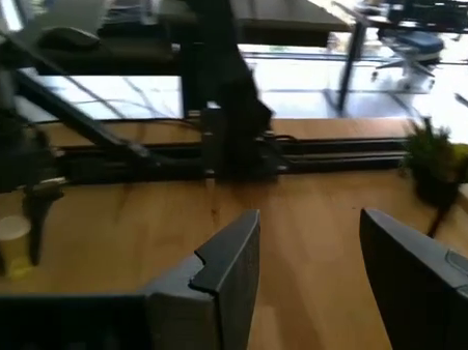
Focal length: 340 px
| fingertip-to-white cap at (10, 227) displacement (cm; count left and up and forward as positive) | [26.9, -11.2, 17.7] |
